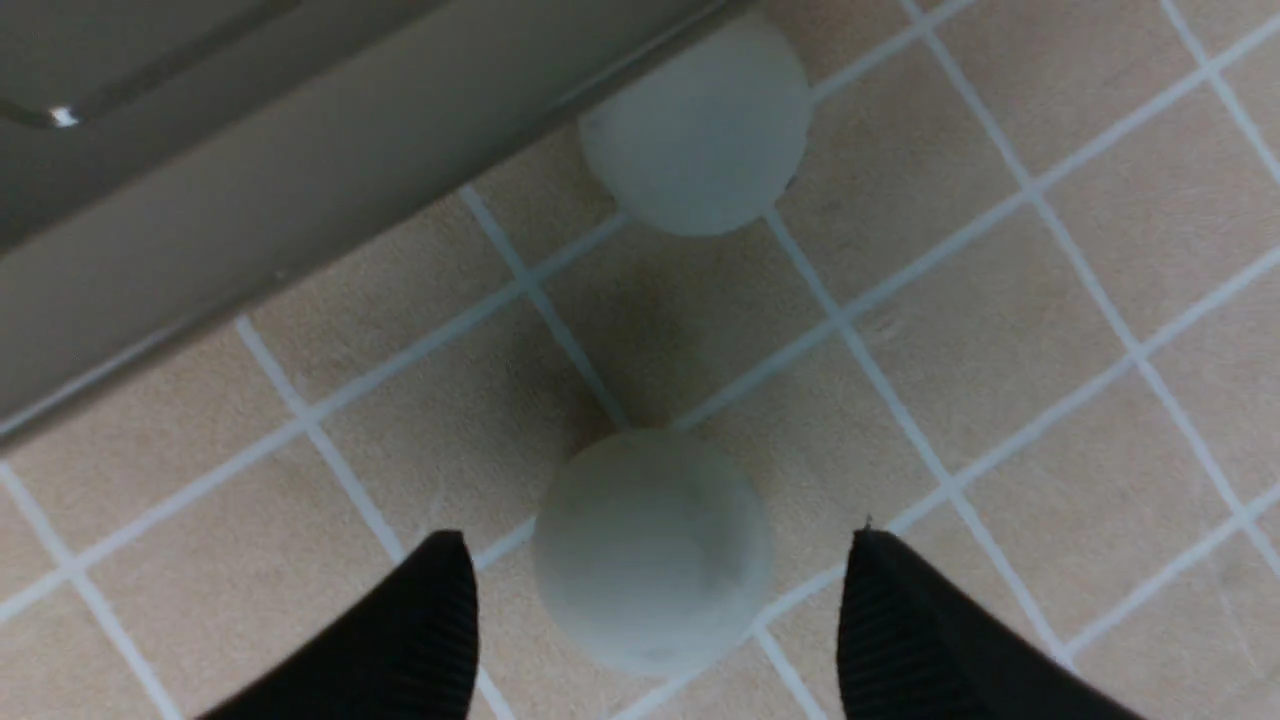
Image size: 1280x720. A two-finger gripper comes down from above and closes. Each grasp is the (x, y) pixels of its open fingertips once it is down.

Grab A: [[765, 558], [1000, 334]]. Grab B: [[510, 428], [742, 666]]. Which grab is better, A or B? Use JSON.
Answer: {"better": "B", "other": "finger_hits_object"}

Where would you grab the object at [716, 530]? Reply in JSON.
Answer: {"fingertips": [[506, 650], [769, 425]]}

